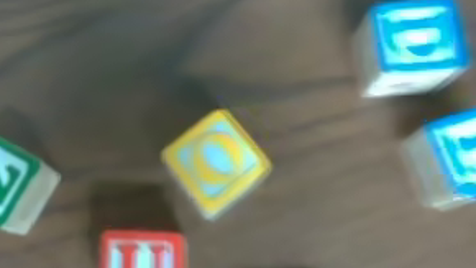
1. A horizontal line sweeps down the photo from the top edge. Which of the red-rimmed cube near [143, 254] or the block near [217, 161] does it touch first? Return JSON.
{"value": "the block"}
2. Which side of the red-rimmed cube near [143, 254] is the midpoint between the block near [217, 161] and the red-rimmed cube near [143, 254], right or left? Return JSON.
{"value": "right"}
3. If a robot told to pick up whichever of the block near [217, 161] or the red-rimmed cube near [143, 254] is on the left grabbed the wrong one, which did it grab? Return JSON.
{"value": "the block"}
